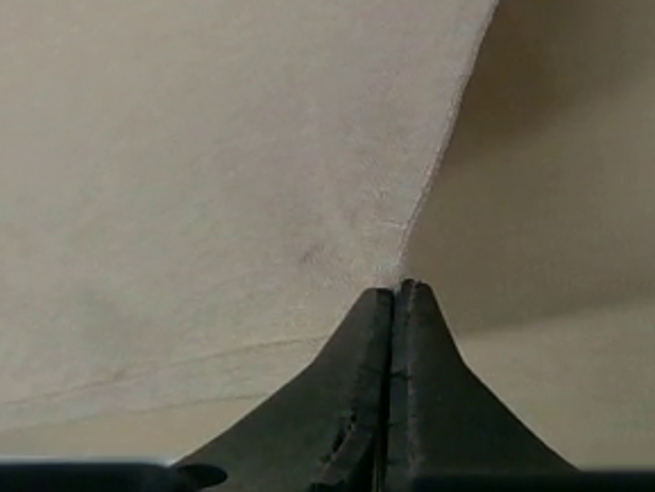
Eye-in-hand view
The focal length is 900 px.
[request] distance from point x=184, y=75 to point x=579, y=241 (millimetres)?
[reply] Close to 171 mm.
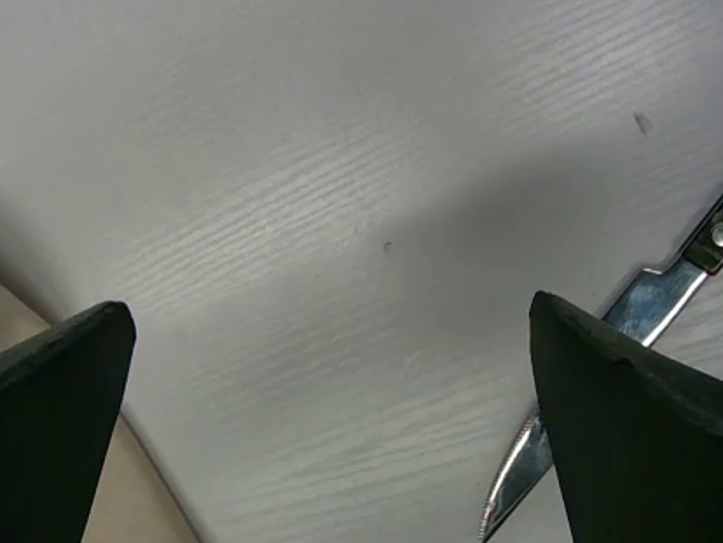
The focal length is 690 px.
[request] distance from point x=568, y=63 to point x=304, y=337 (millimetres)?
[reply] Close to 132 mm.
